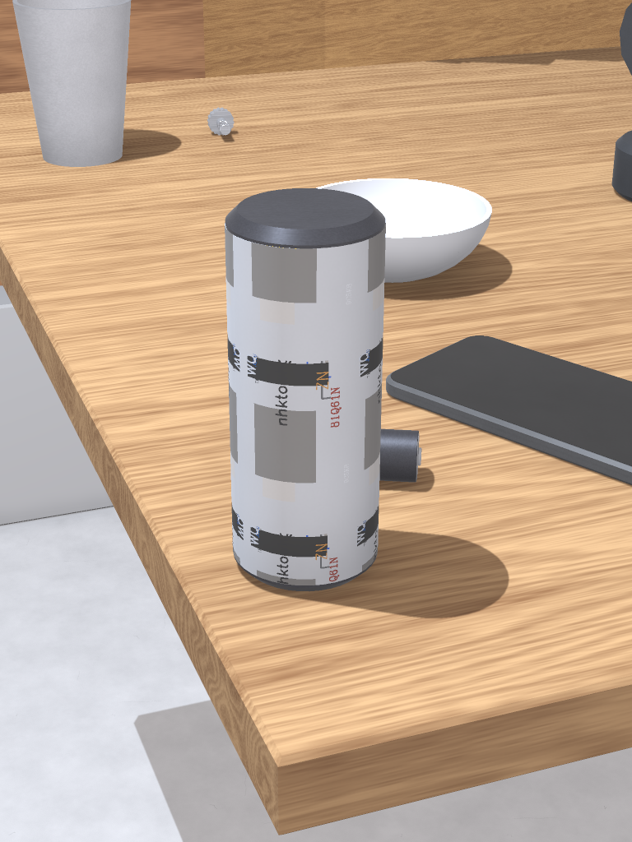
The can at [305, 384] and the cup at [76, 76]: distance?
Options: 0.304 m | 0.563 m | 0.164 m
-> 0.563 m
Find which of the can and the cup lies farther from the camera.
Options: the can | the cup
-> the cup
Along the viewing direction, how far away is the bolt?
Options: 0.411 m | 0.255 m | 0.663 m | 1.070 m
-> 1.070 m
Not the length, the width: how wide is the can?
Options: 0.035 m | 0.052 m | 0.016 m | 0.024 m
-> 0.052 m
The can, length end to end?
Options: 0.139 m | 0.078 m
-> 0.139 m
